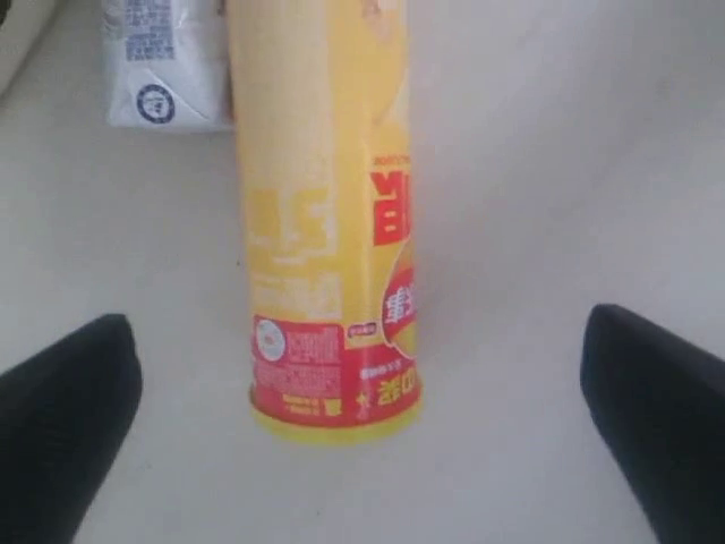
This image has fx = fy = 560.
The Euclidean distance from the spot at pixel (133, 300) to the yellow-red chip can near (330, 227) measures 13.5 centimeters.
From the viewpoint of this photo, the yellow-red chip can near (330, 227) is 18.3 centimeters away.
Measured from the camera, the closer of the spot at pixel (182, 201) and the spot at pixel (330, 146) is the spot at pixel (330, 146).
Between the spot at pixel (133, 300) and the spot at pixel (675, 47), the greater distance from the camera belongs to the spot at pixel (133, 300).
